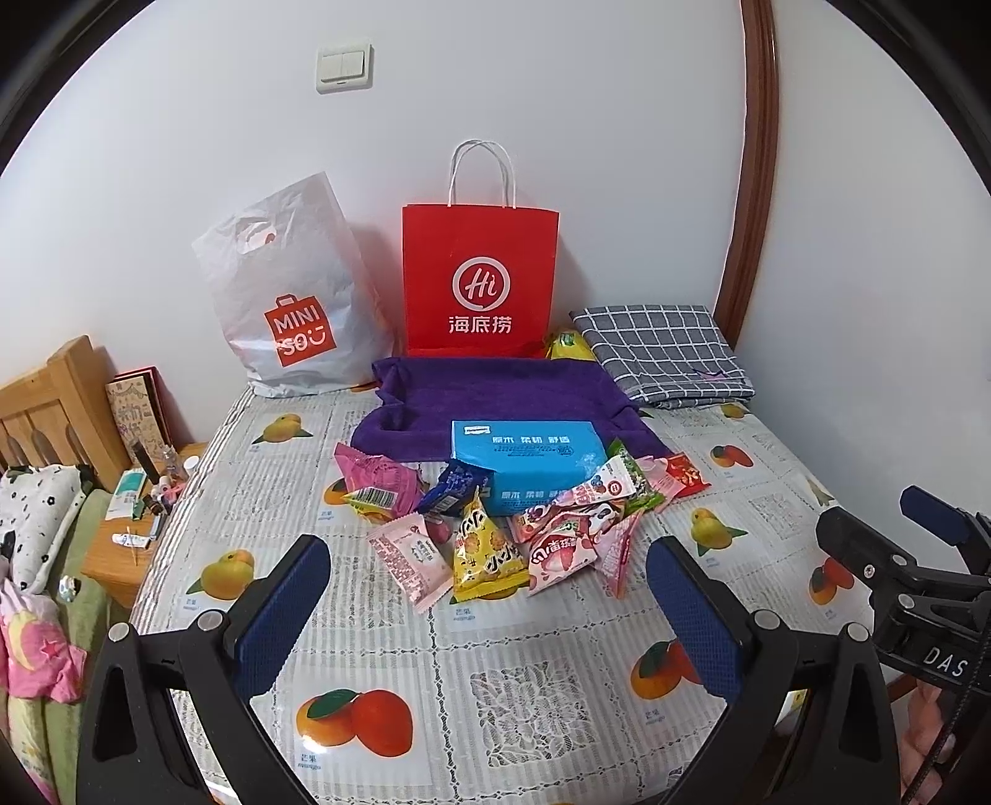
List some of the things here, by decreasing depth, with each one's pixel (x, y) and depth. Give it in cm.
1. gray checkered cloth: [659, 356], 63.6 cm
2. yellow snack bag: [568, 343], 63.4 cm
3. purple towel: [421, 397], 54.5 cm
4. red paper bag: [479, 280], 52.7 cm
5. white plastic bag: [295, 298], 44.9 cm
6. red snack packet: [679, 467], 41.7 cm
7. green snack bag: [645, 498], 37.4 cm
8. blue tissue pack: [530, 462], 35.3 cm
9. pink snack bag: [612, 480], 33.6 cm
10. pink snack bag: [396, 488], 31.7 cm
11. dark blue snack bag: [457, 485], 31.6 cm
12. yellow snack bag: [373, 503], 30.8 cm
13. pink snack bag: [565, 547], 30.1 cm
14. pink snack bag: [405, 545], 29.6 cm
15. yellow snack bag: [486, 562], 29.2 cm
16. pink snack bag: [612, 547], 28.7 cm

